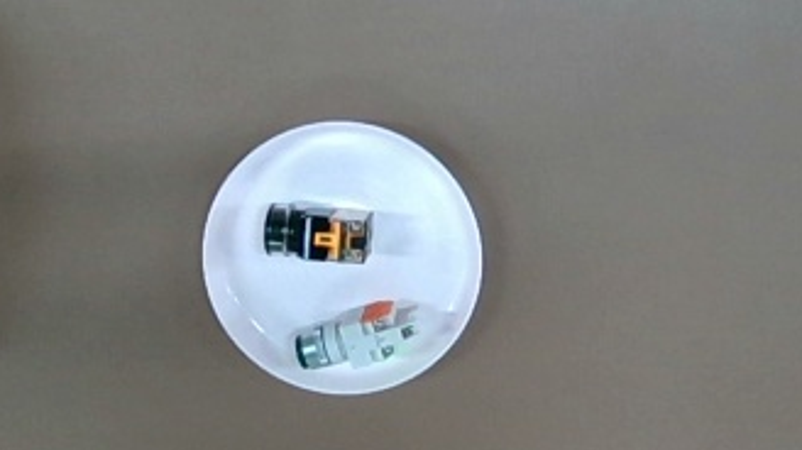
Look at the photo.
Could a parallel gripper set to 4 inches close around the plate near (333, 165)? No.
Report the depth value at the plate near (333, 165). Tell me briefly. From the viewpoint of this photo, the plate near (333, 165) is 62.3 centimetres away.
